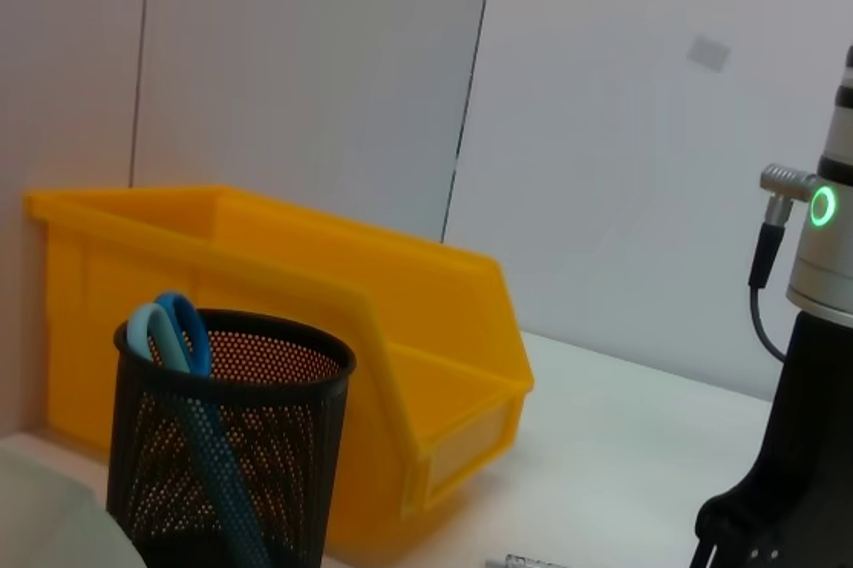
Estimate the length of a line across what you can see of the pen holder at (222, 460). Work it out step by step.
True span ≈ 7.7 cm
Edges: (108, 479), (332, 489)
Span in the image = √((332 − 108)² + (489 − 479)²) = 224 px
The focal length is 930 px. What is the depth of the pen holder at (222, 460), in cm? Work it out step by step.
Depth = focal length × true span ÷ span in the image = 930 × 7.7 ÷ 224 = 32.0 cm
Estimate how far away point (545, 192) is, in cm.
82.3
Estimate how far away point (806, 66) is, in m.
0.735
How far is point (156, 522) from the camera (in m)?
0.316
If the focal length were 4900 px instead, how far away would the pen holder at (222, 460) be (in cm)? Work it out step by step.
Depth = focal length × true span ÷ span in the image = 4900 × 7.7 ÷ 224 = 168.4 cm
